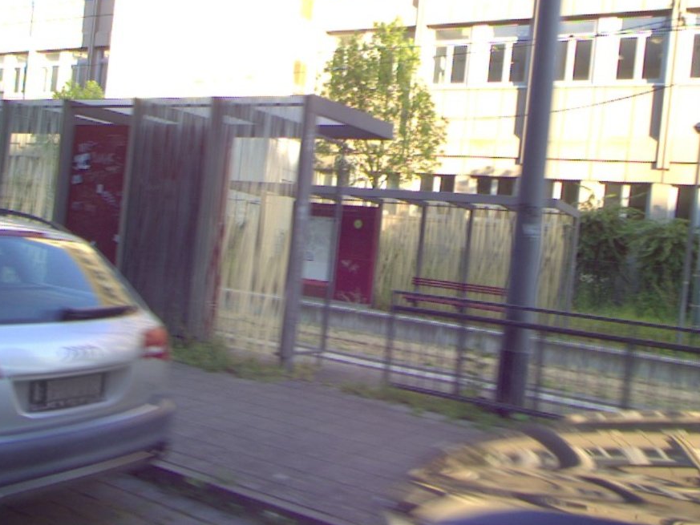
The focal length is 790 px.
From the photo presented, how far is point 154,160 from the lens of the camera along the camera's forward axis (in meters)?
9.08

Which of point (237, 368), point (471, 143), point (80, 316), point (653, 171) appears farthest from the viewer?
point (471, 143)

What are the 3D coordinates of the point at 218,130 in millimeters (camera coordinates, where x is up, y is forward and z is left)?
(1376, 8488, 1430)

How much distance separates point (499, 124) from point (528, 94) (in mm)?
21423

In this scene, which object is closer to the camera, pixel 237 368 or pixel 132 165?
pixel 237 368

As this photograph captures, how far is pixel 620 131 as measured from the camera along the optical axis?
25.8m

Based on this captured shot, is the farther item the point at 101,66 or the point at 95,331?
the point at 101,66

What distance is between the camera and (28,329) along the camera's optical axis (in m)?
3.26

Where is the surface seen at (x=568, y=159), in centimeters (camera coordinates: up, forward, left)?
(329, 2644, -717)

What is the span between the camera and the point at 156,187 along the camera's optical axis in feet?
29.7

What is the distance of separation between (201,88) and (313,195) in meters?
24.1

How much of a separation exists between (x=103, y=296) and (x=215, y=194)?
15.0 ft

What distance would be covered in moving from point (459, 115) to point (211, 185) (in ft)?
69.6

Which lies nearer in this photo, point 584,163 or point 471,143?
point 584,163

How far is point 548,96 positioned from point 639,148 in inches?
788

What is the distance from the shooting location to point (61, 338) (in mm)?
3352

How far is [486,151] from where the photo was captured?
27.8m

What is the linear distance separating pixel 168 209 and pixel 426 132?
1311 cm

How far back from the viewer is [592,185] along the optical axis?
2609 centimetres

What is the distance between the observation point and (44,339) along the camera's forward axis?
328 centimetres

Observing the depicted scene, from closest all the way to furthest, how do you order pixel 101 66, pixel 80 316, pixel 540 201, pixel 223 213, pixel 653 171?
1. pixel 80 316
2. pixel 540 201
3. pixel 223 213
4. pixel 653 171
5. pixel 101 66

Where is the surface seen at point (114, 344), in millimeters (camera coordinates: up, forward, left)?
(-362, 3594, 1084)

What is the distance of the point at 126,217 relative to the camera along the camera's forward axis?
9.06 meters
